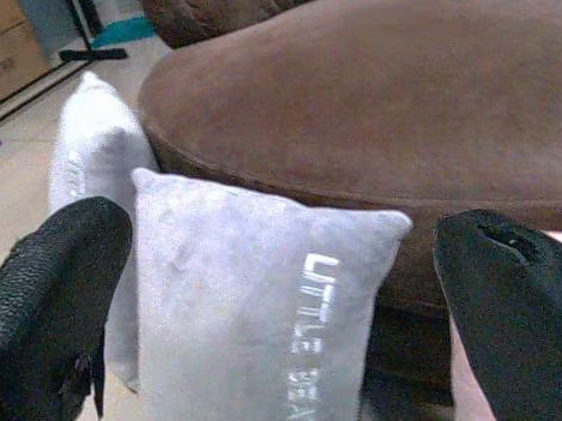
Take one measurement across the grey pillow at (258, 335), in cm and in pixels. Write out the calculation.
Physical size ≈ 21.5 cm
Edge pixels: (140, 315), (364, 353)
Size in pixels = √((364 − 140)² + (353 − 315)²) = 227 px
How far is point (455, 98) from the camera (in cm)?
43.0
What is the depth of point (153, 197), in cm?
49.4
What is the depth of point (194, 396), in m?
0.434
